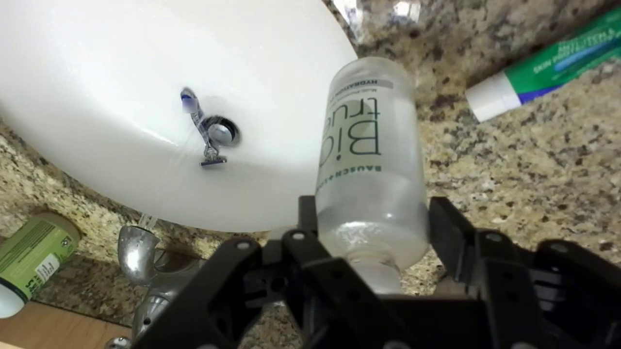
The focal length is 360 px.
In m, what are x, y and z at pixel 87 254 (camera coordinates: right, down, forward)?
(-0.335, 0.118, 0.536)

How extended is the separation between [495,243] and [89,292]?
553mm

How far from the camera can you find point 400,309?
0.299ft

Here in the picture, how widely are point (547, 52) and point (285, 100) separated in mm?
281

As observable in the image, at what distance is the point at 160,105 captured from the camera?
1.612 feet

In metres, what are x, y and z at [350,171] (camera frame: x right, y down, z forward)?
(0.018, -0.002, 0.161)

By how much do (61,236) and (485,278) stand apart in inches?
20.78

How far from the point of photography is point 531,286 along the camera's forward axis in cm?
9.2

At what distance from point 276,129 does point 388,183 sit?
0.337 m

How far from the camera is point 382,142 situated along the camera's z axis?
168mm

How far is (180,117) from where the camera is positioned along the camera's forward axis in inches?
19.90

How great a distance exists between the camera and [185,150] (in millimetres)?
543

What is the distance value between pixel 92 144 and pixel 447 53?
0.448 m

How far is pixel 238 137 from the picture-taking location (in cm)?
52.4

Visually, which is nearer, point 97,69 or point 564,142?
point 564,142

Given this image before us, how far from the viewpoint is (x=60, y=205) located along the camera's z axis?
464 millimetres

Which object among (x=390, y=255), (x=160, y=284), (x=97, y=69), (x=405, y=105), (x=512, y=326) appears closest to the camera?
(x=512, y=326)

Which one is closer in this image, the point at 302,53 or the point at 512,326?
the point at 512,326

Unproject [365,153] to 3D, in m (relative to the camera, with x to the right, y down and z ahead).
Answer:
(0.025, -0.011, 0.164)

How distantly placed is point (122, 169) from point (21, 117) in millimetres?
122

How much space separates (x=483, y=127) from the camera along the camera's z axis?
0.831 feet

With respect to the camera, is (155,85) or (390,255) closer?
(390,255)

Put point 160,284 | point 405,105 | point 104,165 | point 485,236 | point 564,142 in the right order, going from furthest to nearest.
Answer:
point 104,165 > point 160,284 > point 564,142 > point 405,105 > point 485,236
